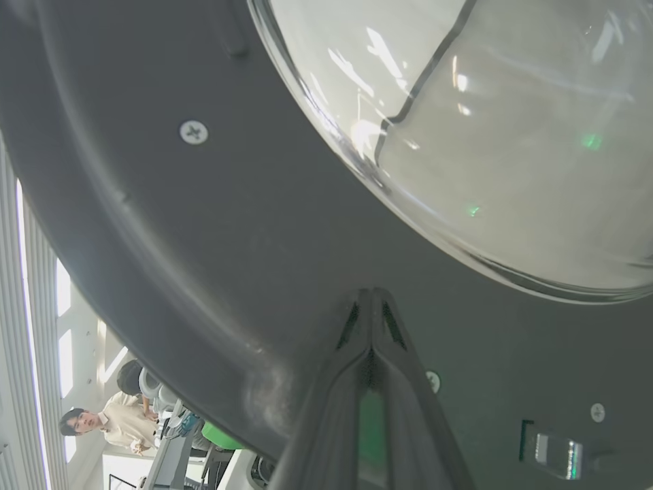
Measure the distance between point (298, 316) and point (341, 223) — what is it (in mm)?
29

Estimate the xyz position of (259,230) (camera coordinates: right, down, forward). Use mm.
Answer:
(-18, -4, 92)

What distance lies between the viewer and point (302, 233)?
95mm

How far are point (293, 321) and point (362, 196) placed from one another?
0.043 meters

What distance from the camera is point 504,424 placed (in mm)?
92

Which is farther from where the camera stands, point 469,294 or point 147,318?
point 469,294

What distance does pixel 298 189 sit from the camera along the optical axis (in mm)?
97

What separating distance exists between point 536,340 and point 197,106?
0.405 ft

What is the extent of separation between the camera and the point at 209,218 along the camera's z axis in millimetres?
89

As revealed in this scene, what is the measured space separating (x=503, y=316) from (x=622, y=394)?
0.051 meters

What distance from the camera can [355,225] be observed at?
0.330ft

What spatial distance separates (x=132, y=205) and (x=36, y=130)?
1.11 inches

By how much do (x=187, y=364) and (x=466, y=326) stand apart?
78 millimetres

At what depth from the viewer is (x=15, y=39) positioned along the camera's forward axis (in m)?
0.082

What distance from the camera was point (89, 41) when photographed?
0.088 meters

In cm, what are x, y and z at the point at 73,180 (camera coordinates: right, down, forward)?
(-6.0, -1.5, 8.3)

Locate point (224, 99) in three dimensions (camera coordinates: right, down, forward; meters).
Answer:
(-0.028, -0.041, 0.095)

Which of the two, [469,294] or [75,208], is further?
[469,294]

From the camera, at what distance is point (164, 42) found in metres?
0.093

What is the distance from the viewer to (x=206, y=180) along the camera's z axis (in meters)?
0.091
